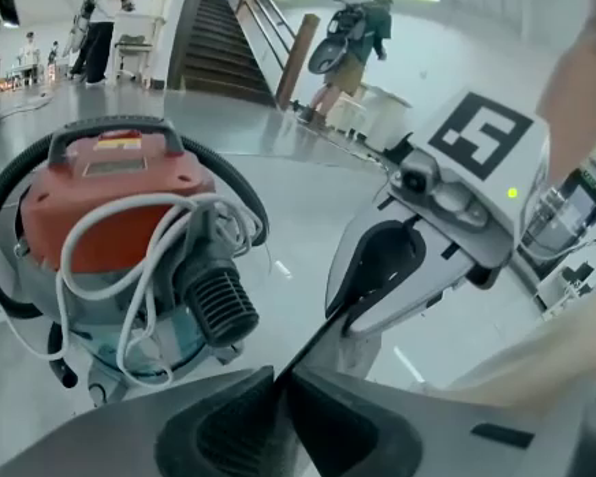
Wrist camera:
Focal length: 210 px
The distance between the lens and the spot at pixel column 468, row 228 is 11.5 cm.
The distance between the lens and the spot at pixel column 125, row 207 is 11.1 cm.
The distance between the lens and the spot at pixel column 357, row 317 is 13.0 cm.
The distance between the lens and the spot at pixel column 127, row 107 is 84.1 cm.
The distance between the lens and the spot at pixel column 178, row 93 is 148.6 cm.
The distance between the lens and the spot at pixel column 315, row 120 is 225.8 cm.
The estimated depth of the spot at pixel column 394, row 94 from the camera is 224.9 cm.
